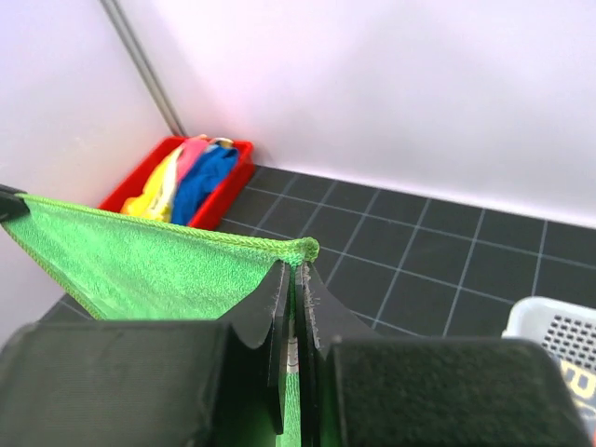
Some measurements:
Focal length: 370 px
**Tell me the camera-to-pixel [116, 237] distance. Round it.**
Looks like 9 in.

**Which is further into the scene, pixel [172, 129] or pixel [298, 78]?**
Pixel [172, 129] is further away.

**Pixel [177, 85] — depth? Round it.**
Roughly 36 in from the viewpoint.

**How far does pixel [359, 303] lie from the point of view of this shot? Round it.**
That's 25 in.

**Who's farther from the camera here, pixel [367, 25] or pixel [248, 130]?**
Pixel [248, 130] is further.

